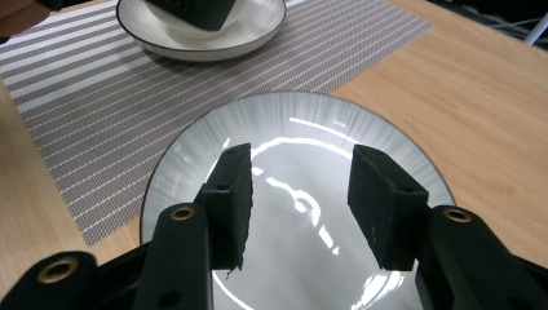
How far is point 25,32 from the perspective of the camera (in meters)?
0.31

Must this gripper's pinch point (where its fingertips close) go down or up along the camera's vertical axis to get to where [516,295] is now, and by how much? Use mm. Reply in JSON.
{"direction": "down", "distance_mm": 16}

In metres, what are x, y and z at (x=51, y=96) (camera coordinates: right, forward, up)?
(-0.202, 0.252, 0.053)

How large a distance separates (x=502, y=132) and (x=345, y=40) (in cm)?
18.7

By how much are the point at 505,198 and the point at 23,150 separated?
1.229 ft

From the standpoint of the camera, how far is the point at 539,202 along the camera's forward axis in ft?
0.70

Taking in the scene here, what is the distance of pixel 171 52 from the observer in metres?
0.26

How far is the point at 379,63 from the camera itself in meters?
0.31

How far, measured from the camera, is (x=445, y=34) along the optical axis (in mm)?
360

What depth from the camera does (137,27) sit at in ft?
0.97

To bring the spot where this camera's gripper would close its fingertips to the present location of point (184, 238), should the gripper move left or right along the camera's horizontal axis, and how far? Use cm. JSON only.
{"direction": "left", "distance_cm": 2.9}

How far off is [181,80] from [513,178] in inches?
11.94

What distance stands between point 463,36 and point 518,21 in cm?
180.8

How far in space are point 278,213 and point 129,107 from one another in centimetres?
16.6

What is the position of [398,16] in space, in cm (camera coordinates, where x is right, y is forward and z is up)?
(17.1, 38.1, 18.9)

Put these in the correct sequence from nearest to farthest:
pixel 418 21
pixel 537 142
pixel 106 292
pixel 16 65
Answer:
pixel 106 292 < pixel 537 142 < pixel 16 65 < pixel 418 21

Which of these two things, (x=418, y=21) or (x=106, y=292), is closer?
(x=106, y=292)

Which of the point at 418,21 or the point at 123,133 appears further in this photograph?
the point at 418,21

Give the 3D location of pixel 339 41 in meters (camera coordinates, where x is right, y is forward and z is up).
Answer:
(0.078, 0.332, 0.134)

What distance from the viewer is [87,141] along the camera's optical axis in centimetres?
22.4

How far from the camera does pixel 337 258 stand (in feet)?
0.56

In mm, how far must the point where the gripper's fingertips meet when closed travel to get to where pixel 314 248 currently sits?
83

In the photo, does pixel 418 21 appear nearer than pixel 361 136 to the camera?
No

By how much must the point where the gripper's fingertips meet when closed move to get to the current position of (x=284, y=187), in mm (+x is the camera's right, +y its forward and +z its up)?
(-1, 85, -17)

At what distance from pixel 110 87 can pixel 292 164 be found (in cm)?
19.1

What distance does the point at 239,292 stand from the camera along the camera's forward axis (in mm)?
155

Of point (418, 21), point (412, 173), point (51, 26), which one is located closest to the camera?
point (412, 173)
